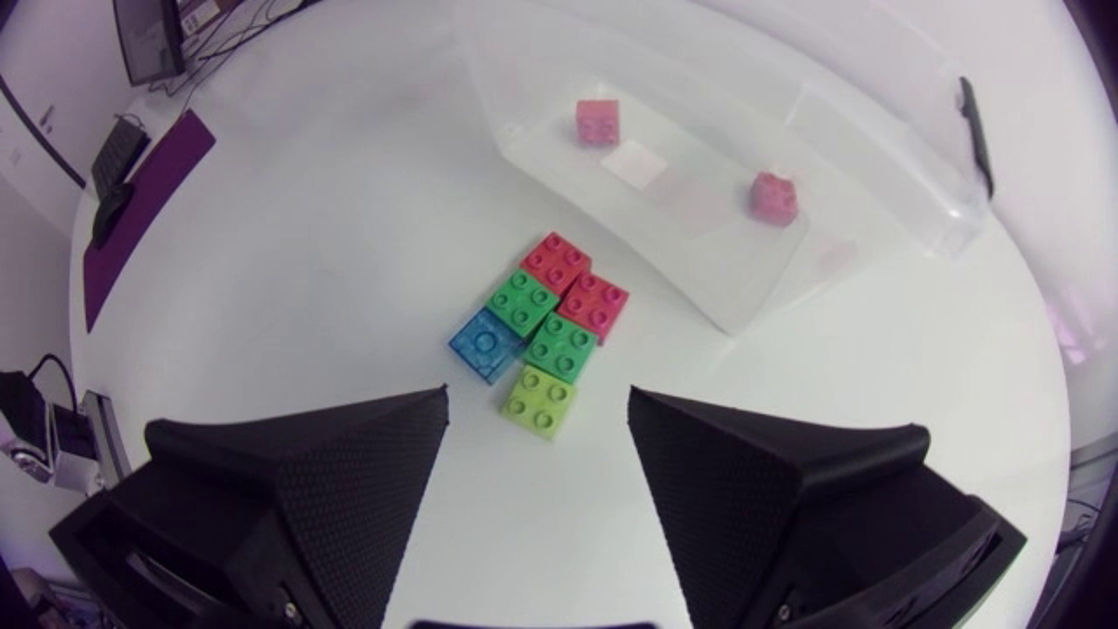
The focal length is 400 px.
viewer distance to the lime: 20.6 centimeters
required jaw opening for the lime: 3.1 centimeters
